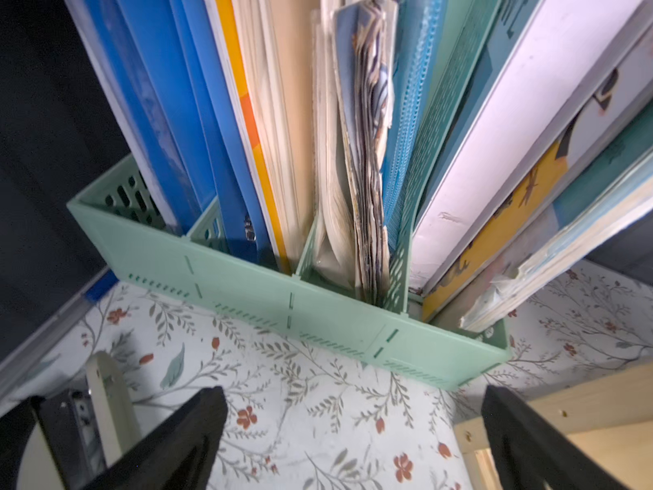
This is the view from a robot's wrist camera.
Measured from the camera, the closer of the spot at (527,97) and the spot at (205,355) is the spot at (527,97).
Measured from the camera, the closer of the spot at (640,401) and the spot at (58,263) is the spot at (640,401).
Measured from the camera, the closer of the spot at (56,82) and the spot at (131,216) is the spot at (56,82).
